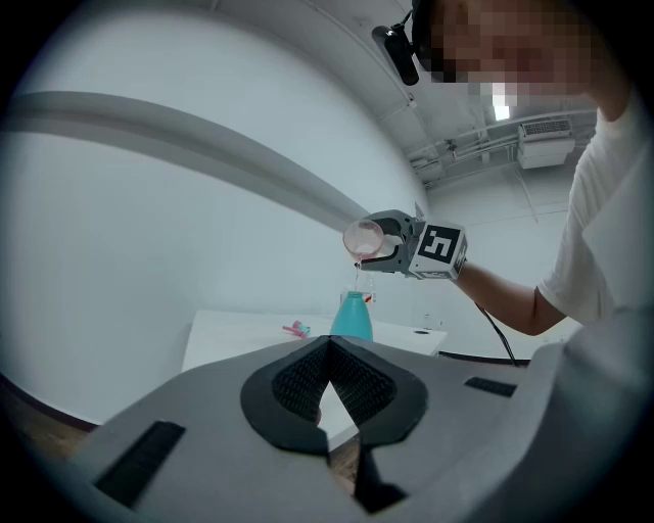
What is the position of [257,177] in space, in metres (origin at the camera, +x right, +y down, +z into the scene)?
(-0.365, -0.441, 0.700)

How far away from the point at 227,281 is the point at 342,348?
664 millimetres

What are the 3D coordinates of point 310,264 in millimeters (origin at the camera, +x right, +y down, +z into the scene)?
(-100, 11, 884)

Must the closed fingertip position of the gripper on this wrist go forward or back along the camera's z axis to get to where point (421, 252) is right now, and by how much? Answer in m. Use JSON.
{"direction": "forward", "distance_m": 0.099}

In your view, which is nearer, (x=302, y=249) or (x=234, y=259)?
(x=234, y=259)

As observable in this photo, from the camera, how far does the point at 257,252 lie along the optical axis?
2.256 ft

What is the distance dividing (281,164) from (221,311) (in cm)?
74.4

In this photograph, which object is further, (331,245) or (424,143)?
(424,143)

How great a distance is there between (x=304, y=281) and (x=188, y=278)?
554mm

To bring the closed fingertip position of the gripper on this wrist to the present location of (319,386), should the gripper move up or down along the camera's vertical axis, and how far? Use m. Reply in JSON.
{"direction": "down", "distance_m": 0.035}

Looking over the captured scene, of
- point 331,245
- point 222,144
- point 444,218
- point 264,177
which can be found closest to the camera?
point 222,144

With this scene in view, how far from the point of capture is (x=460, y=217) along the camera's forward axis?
84.91 inches

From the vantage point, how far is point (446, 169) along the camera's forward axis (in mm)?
2179

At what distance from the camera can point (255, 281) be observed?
2.212 ft

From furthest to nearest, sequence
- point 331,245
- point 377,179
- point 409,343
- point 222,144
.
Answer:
point 377,179
point 331,245
point 222,144
point 409,343

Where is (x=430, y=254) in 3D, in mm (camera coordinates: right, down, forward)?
(148, -10, 197)

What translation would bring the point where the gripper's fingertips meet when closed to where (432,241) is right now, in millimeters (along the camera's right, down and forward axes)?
(145, -83, 89)

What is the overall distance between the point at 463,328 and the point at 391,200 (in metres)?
2.21

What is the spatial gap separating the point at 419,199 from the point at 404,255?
2.56 metres

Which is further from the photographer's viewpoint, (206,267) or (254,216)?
(254,216)

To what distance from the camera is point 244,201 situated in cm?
65.8

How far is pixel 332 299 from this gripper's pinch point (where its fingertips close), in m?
0.89

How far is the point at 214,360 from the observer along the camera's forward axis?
0.19m

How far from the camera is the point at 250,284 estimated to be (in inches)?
25.91

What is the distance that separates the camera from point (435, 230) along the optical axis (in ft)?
0.65

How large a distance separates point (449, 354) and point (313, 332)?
270.2 cm

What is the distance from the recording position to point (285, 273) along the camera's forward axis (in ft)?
2.55
